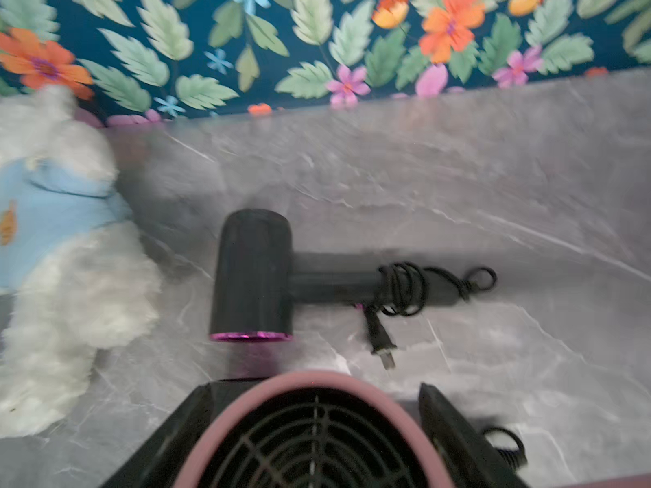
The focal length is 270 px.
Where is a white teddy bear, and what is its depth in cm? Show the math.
Location: (29, 165)
Opposite edges: (39, 90), (68, 412)
Apparent size = √((68 - 39)² + (412 - 90)²) = 323 px
Real size ≈ 29.3 cm
Depth = focal length · real size / apparent size = 270 · 29.3 / 323 = 24.5 cm
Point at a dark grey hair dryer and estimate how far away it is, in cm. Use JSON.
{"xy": [259, 287], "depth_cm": 23.4}
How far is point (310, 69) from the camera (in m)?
0.353
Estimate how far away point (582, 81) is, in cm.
40.3
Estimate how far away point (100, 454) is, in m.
0.253
